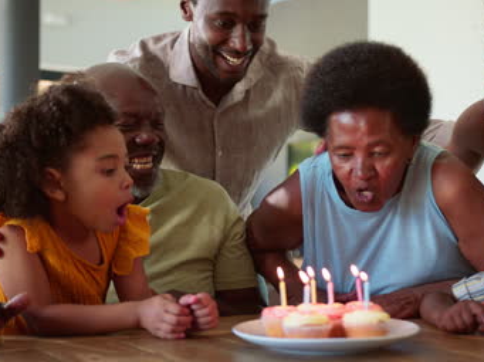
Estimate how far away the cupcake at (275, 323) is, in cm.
144.6
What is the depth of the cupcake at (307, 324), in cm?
137.7
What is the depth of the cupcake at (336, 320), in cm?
144.4
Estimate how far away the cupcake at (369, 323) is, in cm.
139.3
